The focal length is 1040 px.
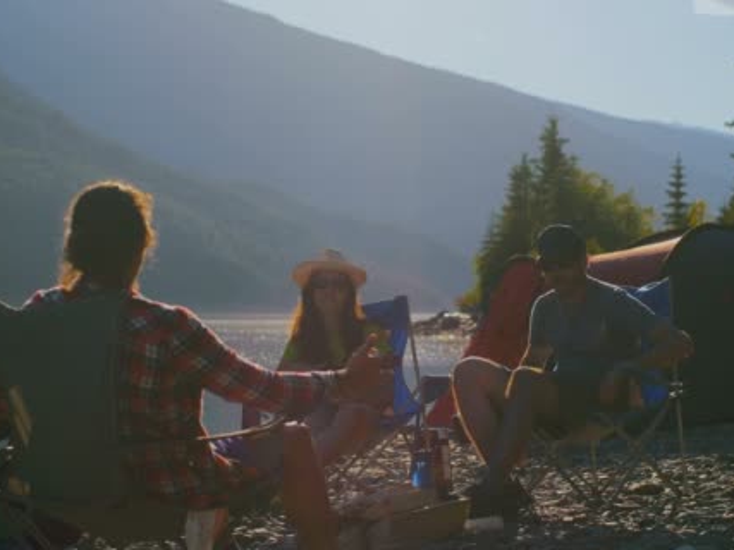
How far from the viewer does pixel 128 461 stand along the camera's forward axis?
2.85m

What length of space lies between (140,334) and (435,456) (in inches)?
87.2

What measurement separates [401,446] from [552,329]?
422 cm

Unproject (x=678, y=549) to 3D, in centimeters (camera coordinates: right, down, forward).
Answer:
(118, 104, 392)

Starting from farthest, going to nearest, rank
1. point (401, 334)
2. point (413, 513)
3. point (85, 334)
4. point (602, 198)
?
point (602, 198) > point (401, 334) > point (413, 513) > point (85, 334)

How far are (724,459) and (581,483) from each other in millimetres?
1025

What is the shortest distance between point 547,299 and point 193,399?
2569 mm

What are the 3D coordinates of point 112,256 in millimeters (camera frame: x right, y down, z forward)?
(-716, -51, 2921)

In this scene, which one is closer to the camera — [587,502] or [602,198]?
[587,502]

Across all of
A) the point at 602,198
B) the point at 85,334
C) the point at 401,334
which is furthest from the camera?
the point at 602,198

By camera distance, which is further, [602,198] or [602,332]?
[602,198]

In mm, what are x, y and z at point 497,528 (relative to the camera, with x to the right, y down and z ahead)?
(571, 1109, 4540)

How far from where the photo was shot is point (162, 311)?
2.82 metres

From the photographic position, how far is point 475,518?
455cm

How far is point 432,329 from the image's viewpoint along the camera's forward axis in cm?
5844

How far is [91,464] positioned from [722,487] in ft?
12.0

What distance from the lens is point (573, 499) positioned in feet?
17.5

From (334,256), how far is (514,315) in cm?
311

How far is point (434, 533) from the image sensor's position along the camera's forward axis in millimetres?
4399

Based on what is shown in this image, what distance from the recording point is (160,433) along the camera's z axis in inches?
114

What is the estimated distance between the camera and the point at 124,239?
2929 mm

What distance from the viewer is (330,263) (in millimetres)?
5805

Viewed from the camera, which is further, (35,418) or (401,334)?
(401,334)
